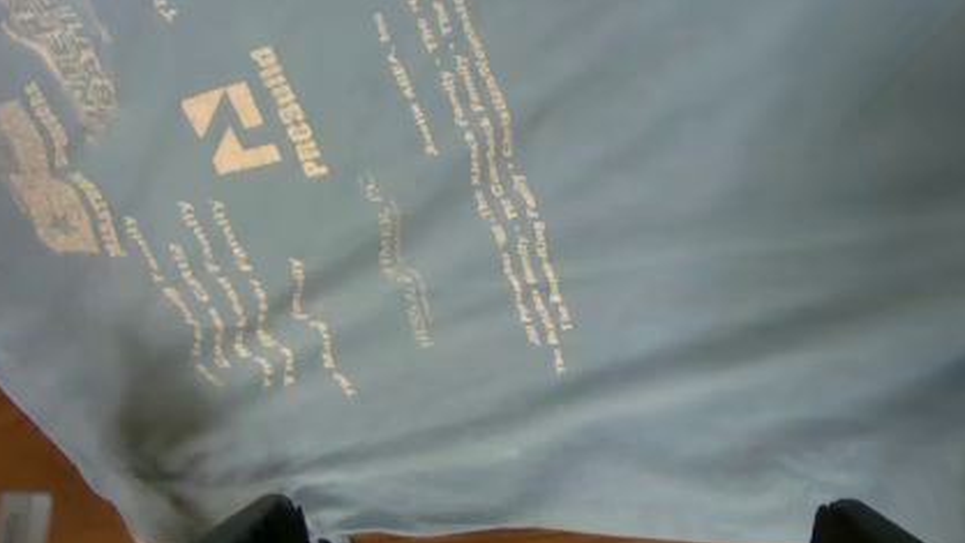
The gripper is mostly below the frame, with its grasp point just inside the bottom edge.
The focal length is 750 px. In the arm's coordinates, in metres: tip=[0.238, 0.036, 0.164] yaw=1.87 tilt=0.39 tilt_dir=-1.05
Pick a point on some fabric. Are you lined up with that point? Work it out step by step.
Fabric: at (672, 192)
Where the gripper would land: (766, 121)
Offset right in the picture ≈ -0.028 m
Offset up in the picture ≈ -0.030 m
Picture right, in the arm's axes = (cos(yaw), sin(yaw)) = (cos(1.87), sin(1.87)) = (-0.295, 0.956)
Picture up, in the arm's axes = (-sin(yaw), cos(yaw)) = (-0.956, -0.295)
Move = offset right × picture right + offset up × picture up = -0.028 × (-0.295, 0.956) + (-0.030) × (-0.956, -0.295) = (0.037, -0.018) m
Goal = tip + move = (0.238, 0.036) + (0.037, -0.018) = (0.275, 0.018) m
Length of the move = √(0.037² + (-0.018)²) = 0.041 m
Lined up (within 0.02 m)? 0.041 ≥ 0.02, so no
